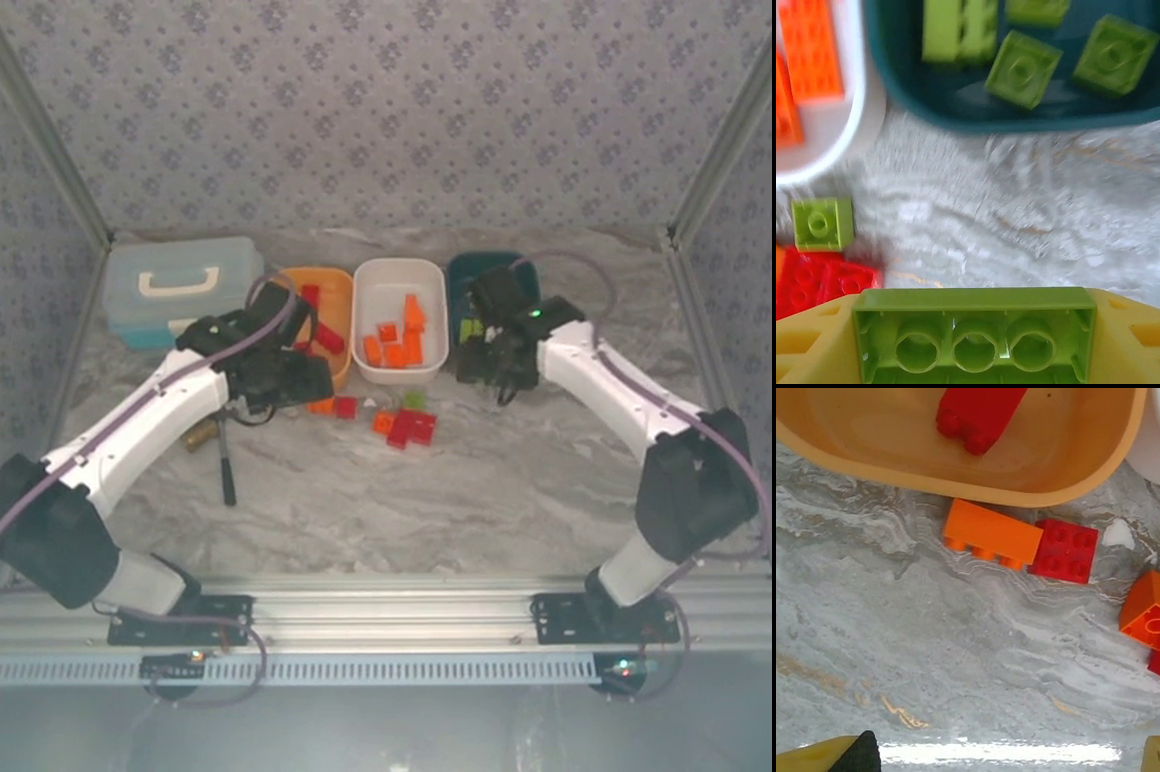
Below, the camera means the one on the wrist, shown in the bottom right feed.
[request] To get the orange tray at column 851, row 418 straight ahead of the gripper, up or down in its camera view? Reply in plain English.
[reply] I'd say up.
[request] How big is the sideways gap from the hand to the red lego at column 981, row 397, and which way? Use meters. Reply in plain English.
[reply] About 0.012 meters left.
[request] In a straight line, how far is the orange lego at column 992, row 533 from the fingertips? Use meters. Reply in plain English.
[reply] 0.131 meters.
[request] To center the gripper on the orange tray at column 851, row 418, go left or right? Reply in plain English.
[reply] left
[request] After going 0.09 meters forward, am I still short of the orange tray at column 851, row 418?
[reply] yep
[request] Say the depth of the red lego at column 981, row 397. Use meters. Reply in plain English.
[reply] Its depth is about 0.190 meters.
